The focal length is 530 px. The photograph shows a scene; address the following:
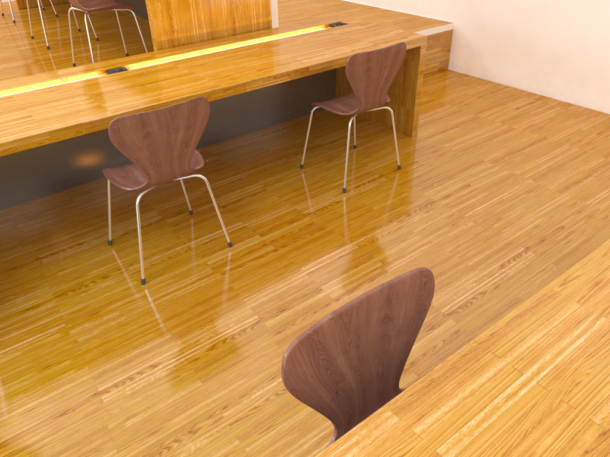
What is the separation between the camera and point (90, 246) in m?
2.37

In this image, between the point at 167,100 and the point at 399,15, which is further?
the point at 399,15

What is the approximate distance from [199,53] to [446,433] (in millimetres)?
2489

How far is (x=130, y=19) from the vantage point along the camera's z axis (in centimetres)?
457

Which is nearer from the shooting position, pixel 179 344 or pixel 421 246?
pixel 179 344

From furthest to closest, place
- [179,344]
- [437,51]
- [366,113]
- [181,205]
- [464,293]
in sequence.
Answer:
[437,51], [366,113], [181,205], [464,293], [179,344]

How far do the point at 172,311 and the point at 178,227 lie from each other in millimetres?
589

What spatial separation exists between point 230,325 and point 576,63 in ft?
10.2

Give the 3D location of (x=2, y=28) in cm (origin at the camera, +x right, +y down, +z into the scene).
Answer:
(-251, -166, 438)

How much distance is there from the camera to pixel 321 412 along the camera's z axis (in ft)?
3.30

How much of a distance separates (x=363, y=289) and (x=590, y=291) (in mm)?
1030

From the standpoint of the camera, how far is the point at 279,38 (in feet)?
10.2

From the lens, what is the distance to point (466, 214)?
253 cm

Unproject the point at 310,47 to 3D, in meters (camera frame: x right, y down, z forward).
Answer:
(0.03, -0.97, 2.83)

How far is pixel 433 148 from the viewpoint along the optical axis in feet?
10.4

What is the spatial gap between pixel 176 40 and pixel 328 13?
6.99ft

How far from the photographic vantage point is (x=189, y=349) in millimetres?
1830

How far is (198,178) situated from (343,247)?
3.31ft

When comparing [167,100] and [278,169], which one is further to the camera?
[278,169]

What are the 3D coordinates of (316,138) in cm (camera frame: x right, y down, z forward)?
(7, -56, 330)

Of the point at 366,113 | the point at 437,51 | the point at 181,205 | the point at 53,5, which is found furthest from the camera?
the point at 53,5

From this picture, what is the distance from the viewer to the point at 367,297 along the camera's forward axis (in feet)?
3.28

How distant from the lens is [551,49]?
3714 millimetres
